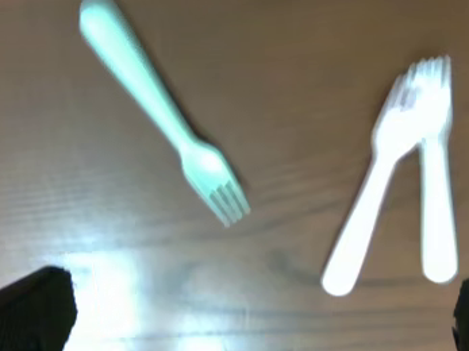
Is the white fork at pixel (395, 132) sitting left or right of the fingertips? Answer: Pretty sure it's right.
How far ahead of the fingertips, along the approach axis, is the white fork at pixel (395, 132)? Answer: The white fork at pixel (395, 132): 0.196 m.
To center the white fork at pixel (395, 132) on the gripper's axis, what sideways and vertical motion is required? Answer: Move the gripper 0.087 m right and 0.041 m down.
